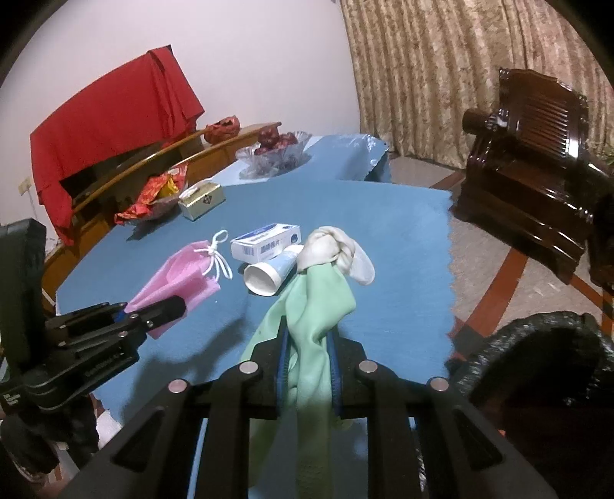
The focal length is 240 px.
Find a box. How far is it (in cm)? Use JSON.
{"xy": [267, 241], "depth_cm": 32.2}
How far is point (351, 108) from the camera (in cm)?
208.4
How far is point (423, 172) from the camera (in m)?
1.675
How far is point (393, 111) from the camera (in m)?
1.845
